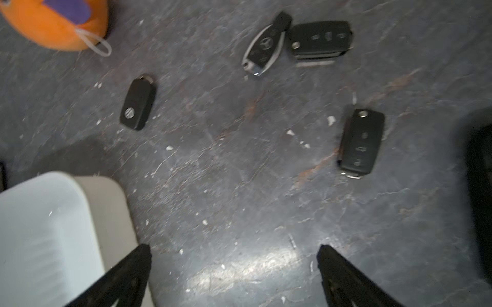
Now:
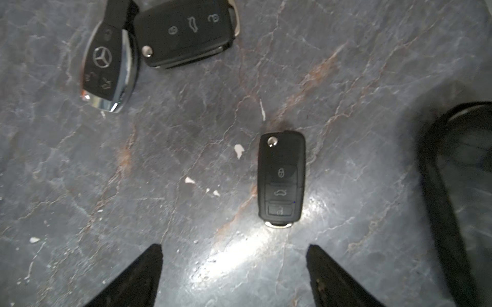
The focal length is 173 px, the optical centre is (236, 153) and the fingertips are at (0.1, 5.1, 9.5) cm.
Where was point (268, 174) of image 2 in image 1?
[355, 134]
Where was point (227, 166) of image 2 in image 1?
[320, 129]
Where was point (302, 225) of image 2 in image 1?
[366, 184]
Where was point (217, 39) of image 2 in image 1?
[340, 47]
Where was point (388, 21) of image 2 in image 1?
[454, 60]
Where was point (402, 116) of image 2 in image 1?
[457, 122]
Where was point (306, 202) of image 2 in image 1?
[375, 165]
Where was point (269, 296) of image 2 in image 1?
[328, 235]
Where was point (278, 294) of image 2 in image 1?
[336, 237]
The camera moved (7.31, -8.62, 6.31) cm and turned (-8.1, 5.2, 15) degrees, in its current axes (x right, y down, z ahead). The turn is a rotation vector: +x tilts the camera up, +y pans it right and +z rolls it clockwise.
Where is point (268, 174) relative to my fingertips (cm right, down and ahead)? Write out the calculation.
Match in image 1: (355, 134)
Lens distortion: small
With the camera's turn undone = (355, 134) rotated by (8.1, -5.2, -15) degrees = (325, 83)
Shift in y = 83 - 174 = -91 px
Pixels from centre = 83 - 153 = -70 px
Depth = (focal length * move down - pixels from centre * move ahead) / shift = (173 * (-8.62) - (-70) * 6.31) / (-91) = (-1491.26 - (-441.7)) / (-91) = -1049.56 / (-91) = 11.5 cm
Right of the camera = (x - centre x) * depth / focal length = (268 - 236) * 11.5 / 173 = 2.1 cm
Down from the camera = (y - centre y) * depth / focal length = (174 - 153) * 11.5 / 173 = 1.4 cm
Offset = (right, down, depth) - fingertips = (2.1, 1.4, 11.5) - (0.1, 5.1, 9.5) = (2.0, -3.7, 2.0) cm
Would the fingertips close on that exact spot? no
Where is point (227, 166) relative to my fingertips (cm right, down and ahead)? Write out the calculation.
Match in image 1: (320, 129)
Lens distortion: small
With the camera's turn undone = (320, 129) rotated by (8.1, -5.2, -15) degrees = (292, 86)
Shift in y = 86 - 166 = -80 px
Pixels from centre = 86 - 153 = -67 px
Depth = (focal length * move down - pixels from centre * move ahead) / shift = (173 * (-8.62) - (-67) * 6.31) / (-80) = (-1491.26 - (-422.77)) / (-80) = -1068.49 / (-80) = 13.4 cm
Right of the camera = (x - centre x) * depth / focal length = (227 - 236) * 13.4 / 173 = -0.7 cm
Down from the camera = (y - centre y) * depth / focal length = (166 - 153) * 13.4 / 173 = 1.0 cm
Offset = (right, down, depth) - fingertips = (-0.7, 1.0, 13.4) - (0.1, 5.1, 9.5) = (-0.8, -4.1, 3.9) cm
Would the fingertips close on that exact spot? no
